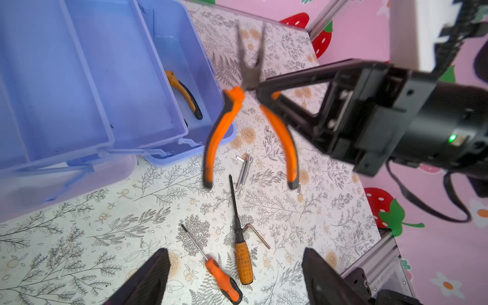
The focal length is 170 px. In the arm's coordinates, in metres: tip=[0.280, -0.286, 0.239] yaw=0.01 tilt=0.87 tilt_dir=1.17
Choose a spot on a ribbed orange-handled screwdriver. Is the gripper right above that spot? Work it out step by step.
Ribbed orange-handled screwdriver: pixel (244, 261)
Going straight down, the gripper lands at: (177, 232)
Offset right in the image ≈ 0.118 m
Offset up in the image ≈ -0.049 m
Image right, in the arm's axes = (cos(yaw), sin(yaw)) = (cos(0.01), sin(0.01)) = (1.000, 0.010)
Image up, in the arm's axes = (-sin(yaw), cos(yaw)) = (-0.010, 1.000)
Move = offset right × image right + offset up × image up = 0.118 × (1.000, 0.010) + (-0.049) × (-0.010, 1.000) = (0.118, -0.048) m
Target = tip + move = (0.280, -0.286) + (0.118, -0.048) = (0.398, -0.334) m
Length of the move = √(0.118² + (-0.048)²) = 0.127 m
Lined up (within 0.02 m)? 0.127 ≥ 0.02, so no
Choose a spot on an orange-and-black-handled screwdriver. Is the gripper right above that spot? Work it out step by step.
Orange-and-black-handled screwdriver: pixel (224, 279)
Going straight down, the gripper lands at: (177, 232)
Offset right in the image ≈ 0.082 m
Offset up in the image ≈ -0.073 m
Image right, in the arm's axes = (cos(yaw), sin(yaw)) = (cos(0.01), sin(0.01)) = (1.000, 0.010)
Image up, in the arm's axes = (-sin(yaw), cos(yaw)) = (-0.010, 1.000)
Move = offset right × image right + offset up × image up = 0.082 × (1.000, 0.010) + (-0.073) × (-0.010, 1.000) = (0.083, -0.072) m
Target = tip + move = (0.280, -0.286) + (0.083, -0.072) = (0.363, -0.358) m
Length of the move = √(0.083² + (-0.072)²) = 0.110 m
Lined up (within 0.02 m)? 0.110 ≥ 0.02, so no
